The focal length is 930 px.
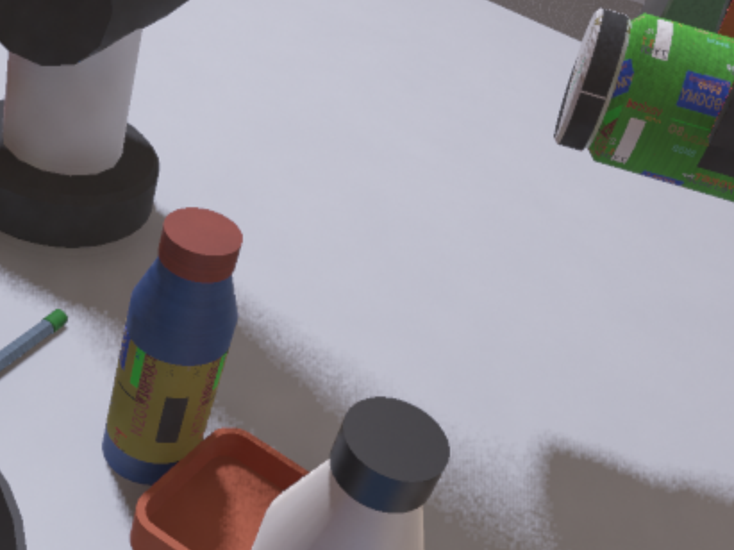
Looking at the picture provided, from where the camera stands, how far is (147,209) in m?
0.543

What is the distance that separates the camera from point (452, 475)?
468mm

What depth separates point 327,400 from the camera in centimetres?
48.4

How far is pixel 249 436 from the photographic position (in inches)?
16.59

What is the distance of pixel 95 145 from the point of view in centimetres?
50.7

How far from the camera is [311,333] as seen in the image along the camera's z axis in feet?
1.718

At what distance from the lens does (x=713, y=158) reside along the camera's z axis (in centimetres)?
38.8

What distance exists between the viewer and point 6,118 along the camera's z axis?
0.504 metres

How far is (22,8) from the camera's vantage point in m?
0.445
